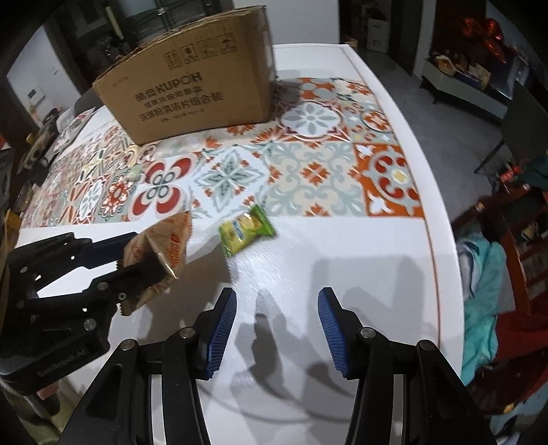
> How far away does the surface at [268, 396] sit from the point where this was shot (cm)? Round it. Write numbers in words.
Thirteen centimetres
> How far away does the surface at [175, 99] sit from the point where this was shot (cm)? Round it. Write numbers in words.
Twenty centimetres
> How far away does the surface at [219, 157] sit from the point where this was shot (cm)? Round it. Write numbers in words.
Twenty-three centimetres
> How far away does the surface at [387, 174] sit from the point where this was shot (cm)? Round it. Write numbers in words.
Nineteen centimetres
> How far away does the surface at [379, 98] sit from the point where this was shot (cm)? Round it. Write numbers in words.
Twenty-five centimetres
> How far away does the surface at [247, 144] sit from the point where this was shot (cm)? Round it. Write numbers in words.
Twenty-three centimetres
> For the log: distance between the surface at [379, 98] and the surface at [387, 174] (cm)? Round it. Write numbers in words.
Seventeen centimetres
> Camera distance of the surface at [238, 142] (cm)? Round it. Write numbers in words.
Twenty-four centimetres
